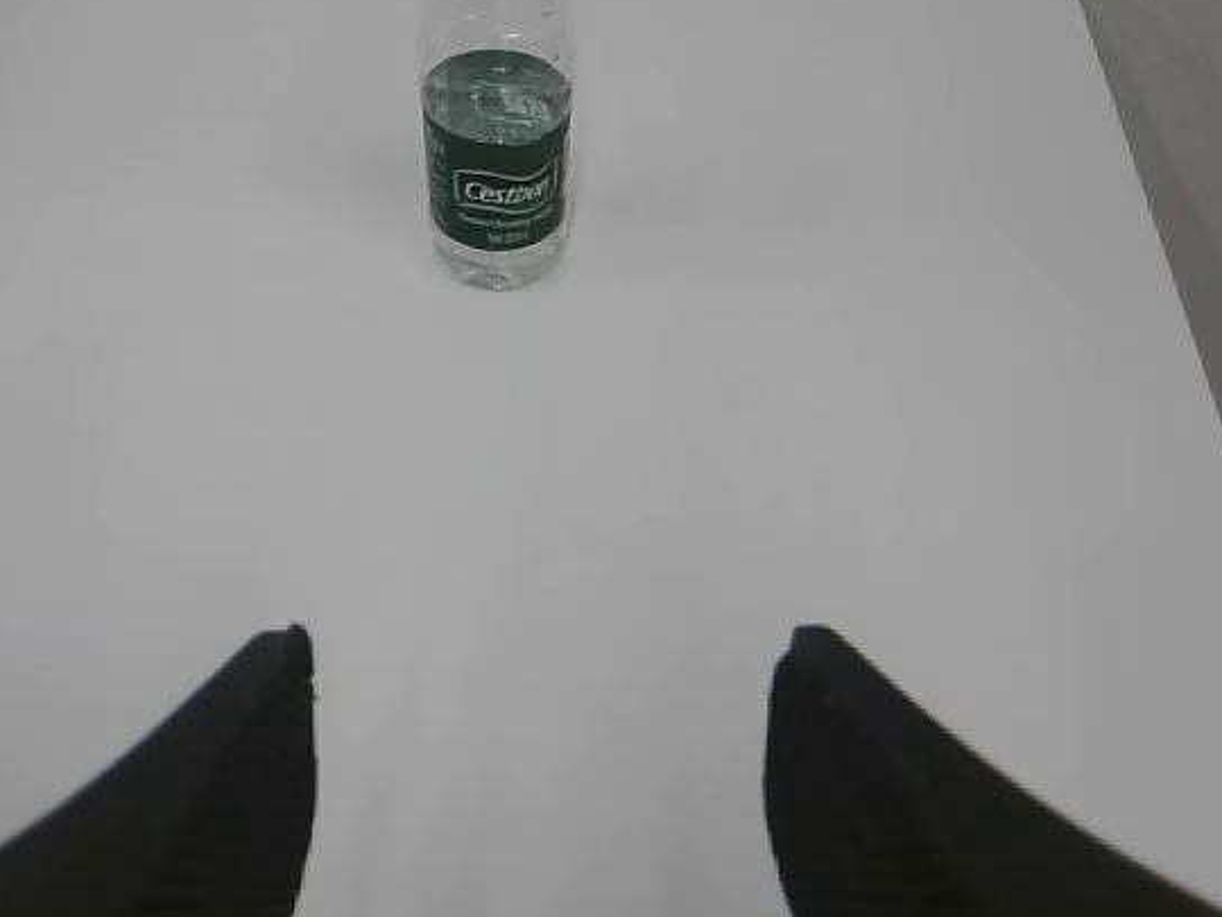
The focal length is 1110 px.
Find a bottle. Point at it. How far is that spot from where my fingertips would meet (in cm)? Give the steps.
Where the fingertips would meet: at (535, 666), depth ≈ 12.1 cm
Bottle: at (498, 53), depth ≈ 39.9 cm
Forward = object depth − fingertip depth = 39.9 − 12.1 = 27.8 cm
Right of the fingertips ≈ -1.6 cm
Down from the fingertips ≈ -16.1 cm
Total distance = √(forward² + right² + down²) = √(27.8² + (-1.6)² + (-16.1)²) = 32.2 cm
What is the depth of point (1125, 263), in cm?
49.7
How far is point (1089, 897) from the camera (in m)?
0.070
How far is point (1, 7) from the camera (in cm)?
59.6
